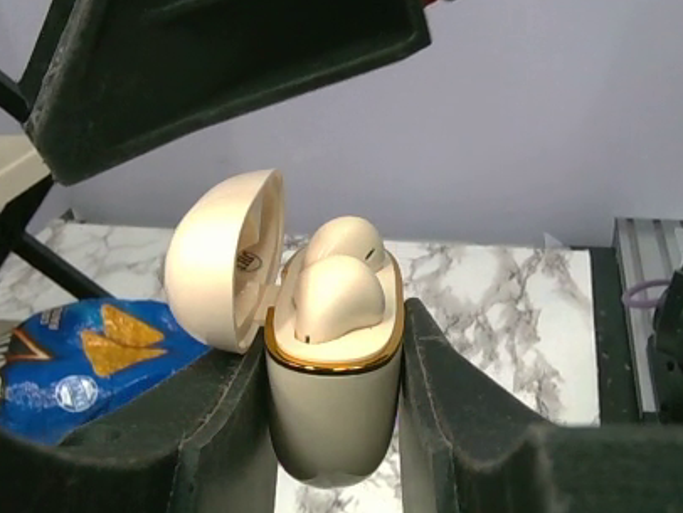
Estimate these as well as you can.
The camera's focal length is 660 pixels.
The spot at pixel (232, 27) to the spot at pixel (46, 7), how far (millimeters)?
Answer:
780 millimeters.
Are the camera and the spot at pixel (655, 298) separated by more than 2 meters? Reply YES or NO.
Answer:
NO.
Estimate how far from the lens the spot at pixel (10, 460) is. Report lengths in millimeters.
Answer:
41 millimeters.
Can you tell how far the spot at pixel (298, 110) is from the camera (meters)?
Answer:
0.775 meters.
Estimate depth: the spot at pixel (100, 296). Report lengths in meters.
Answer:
0.654 meters.
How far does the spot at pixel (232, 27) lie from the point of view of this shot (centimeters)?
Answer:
13.0 centimeters.
